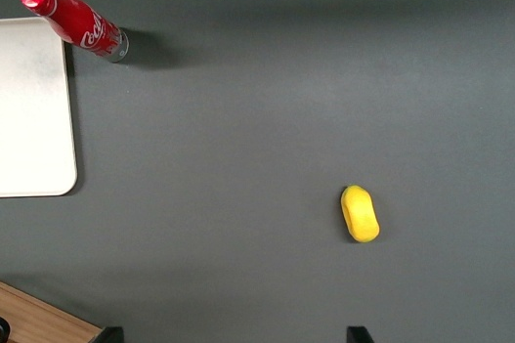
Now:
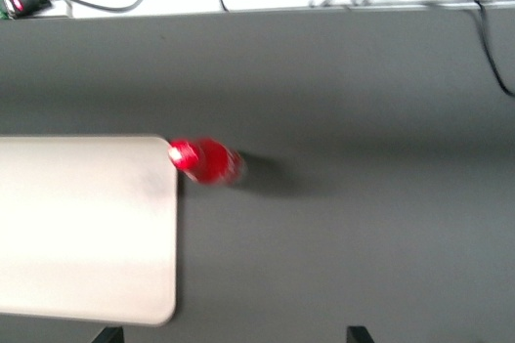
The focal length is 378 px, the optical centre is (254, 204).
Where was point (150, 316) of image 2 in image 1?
[54, 188]
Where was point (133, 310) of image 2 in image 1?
[38, 186]
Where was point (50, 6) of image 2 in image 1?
out of view
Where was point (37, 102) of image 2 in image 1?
out of view
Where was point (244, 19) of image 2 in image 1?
out of view
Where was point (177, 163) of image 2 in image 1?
[29, 5]
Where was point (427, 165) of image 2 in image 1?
[289, 29]
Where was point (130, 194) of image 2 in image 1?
[24, 77]
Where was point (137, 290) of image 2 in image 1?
[40, 167]
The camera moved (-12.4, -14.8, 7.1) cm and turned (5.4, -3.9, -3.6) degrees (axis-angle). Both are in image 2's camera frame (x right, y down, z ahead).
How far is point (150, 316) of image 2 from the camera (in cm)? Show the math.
Same point in image 1: (54, 188)
Lens distortion: small
With the camera's turn undone = (54, 188) rotated by (-5.4, 3.9, 3.6) degrees = (86, 212)
Parallax in y = 212 - 316 = -104 px
Pixels from centre = 212 - 204 = 8 px
Depth = (focal length * move down - pixels from centre * move ahead) / parallax = (378 * (-14.8) - 8 * 7.1) / (-104) = (-5594.4 - 56.8) / (-104) = -5651.2 / (-104) = 54.3 cm
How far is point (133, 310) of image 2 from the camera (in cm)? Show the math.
Same point in image 1: (38, 186)
Lens distortion: small
With the camera's turn undone = (38, 186) rotated by (-5.4, 3.9, 3.6) degrees = (72, 209)
Parallax in y = 209 - 310 = -101 px
Pixels from centre = 209 - 204 = 5 px
Depth = (focal length * move down - pixels from centre * move ahead) / parallax = (378 * (-14.8) - 5 * 7.1) / (-101) = (-5594.4 - 35.5) / (-101) = -5629.9 / (-101) = 55.7 cm
